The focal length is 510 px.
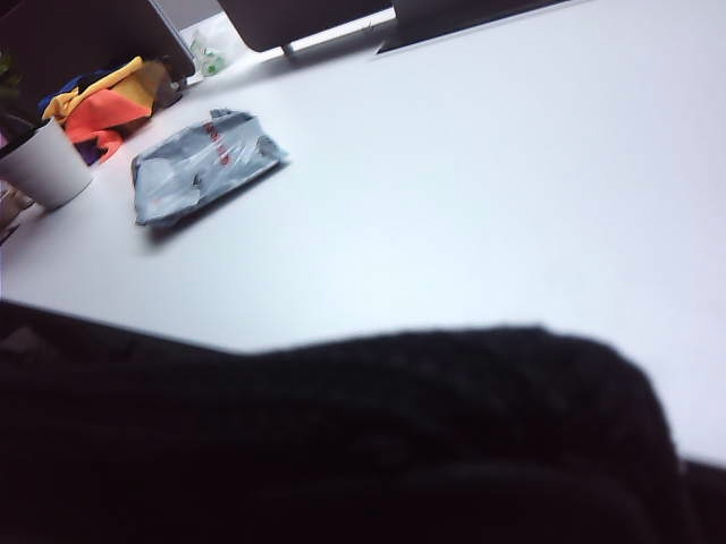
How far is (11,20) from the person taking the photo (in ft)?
4.450

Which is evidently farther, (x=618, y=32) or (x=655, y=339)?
(x=618, y=32)

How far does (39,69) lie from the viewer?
4.735 ft

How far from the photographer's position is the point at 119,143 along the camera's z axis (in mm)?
1304

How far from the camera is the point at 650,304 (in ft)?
1.012

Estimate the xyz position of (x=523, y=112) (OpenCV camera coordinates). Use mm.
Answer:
(156, -160, 524)

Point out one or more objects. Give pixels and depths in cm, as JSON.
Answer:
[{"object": "crumpled grey plastic packet", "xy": [205, 164], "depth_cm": 75.9}, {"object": "white pot", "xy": [45, 164], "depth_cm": 108.1}]

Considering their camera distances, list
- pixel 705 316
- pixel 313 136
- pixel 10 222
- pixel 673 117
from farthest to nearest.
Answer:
pixel 10 222 > pixel 313 136 > pixel 673 117 > pixel 705 316

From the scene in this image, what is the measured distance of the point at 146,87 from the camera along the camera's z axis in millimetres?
1371

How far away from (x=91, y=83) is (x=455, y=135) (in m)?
1.202

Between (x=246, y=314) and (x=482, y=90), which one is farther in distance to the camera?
(x=482, y=90)

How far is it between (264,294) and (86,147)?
103.9 centimetres

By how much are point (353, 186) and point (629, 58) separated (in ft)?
0.993

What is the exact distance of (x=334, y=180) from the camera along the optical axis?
1.998ft

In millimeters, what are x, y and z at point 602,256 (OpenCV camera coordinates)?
(158, -9, 350)

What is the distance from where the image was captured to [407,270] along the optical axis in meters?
0.432

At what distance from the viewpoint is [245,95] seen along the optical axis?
41.57 inches

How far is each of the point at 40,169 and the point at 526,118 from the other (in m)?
1.013
